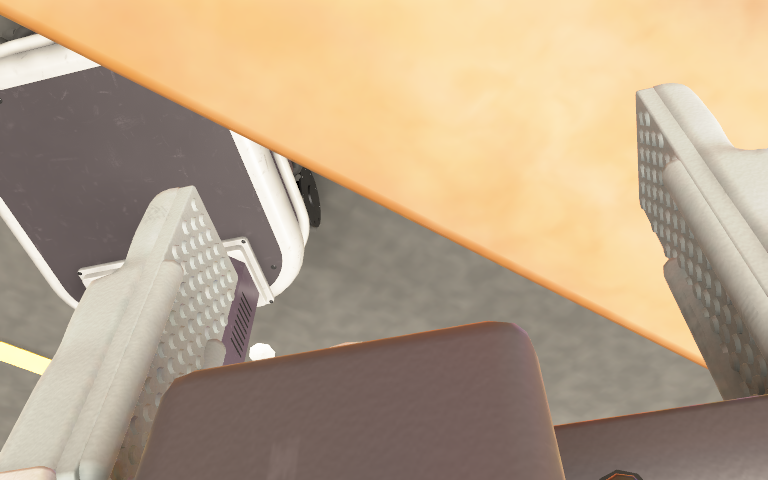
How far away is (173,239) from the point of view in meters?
0.141

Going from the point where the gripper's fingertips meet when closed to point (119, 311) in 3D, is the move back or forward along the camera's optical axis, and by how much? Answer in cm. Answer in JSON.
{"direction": "back", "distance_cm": 3.4}

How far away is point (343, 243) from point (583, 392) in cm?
67.0

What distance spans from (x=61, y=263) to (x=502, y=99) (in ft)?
3.031

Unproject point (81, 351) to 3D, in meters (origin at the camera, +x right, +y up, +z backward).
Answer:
(-0.050, -0.019, -0.117)

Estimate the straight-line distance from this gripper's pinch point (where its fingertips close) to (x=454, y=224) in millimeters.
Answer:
174

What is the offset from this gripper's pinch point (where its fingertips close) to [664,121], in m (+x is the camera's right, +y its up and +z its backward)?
(0.044, 0.011, 0.027)

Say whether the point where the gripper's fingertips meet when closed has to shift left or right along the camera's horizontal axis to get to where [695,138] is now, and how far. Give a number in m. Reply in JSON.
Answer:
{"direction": "right", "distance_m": 0.047}

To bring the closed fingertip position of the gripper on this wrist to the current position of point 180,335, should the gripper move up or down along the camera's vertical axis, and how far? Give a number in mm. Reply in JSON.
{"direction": "down", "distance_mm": 29}

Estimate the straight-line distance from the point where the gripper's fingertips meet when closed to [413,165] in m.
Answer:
0.154

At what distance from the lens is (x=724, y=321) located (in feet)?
0.362

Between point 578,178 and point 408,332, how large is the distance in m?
1.179

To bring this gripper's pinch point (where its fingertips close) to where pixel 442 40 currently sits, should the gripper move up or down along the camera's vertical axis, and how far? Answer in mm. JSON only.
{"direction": "up", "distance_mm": 67}

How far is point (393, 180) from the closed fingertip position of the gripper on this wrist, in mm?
158

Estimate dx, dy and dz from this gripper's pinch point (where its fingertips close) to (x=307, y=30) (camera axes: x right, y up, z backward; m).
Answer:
(-0.037, 0.070, -0.115)

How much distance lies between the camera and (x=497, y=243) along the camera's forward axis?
336 mm

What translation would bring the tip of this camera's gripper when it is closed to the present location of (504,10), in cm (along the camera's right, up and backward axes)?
(3.8, 7.6, -11.0)

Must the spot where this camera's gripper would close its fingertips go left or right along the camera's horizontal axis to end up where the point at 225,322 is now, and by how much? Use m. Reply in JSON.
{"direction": "left", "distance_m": 0.043}

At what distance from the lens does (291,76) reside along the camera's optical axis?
0.935 feet

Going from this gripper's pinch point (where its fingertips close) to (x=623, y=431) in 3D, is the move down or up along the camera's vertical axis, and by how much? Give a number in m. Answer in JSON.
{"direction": "down", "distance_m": 0.030}
